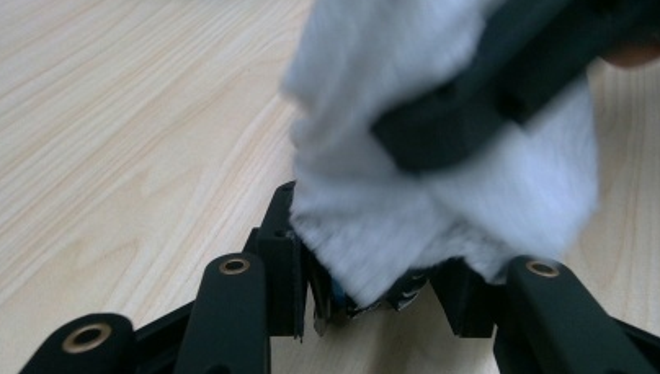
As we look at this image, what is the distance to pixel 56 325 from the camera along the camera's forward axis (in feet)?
0.406

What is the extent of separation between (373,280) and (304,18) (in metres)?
0.207

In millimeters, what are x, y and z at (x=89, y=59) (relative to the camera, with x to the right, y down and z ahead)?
(-148, -78, 218)

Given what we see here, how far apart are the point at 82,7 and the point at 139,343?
29.2cm

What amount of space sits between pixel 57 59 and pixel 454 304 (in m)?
0.262

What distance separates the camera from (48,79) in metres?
0.207

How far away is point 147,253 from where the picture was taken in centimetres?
13.9

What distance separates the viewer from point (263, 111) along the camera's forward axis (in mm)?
185

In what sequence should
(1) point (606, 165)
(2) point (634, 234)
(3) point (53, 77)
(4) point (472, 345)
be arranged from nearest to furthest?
1. (4) point (472, 345)
2. (2) point (634, 234)
3. (1) point (606, 165)
4. (3) point (53, 77)

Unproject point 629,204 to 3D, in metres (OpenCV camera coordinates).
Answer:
(0.125, 0.007, 0.145)

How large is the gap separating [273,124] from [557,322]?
15.0cm

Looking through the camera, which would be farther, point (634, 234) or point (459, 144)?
point (634, 234)

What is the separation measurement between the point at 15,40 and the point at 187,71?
5.06 inches

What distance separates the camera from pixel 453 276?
0.261 ft

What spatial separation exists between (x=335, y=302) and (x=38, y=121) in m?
0.192

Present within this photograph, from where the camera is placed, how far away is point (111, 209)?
0.152 m

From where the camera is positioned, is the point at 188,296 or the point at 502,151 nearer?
the point at 502,151

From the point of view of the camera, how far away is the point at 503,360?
0.229 feet

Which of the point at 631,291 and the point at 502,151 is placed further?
the point at 631,291

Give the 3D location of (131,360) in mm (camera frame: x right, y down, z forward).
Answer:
(-32, 28, 57)

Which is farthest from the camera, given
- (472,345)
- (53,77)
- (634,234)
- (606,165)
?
(53,77)

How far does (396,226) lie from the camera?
0.252 ft

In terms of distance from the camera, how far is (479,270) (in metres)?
0.072
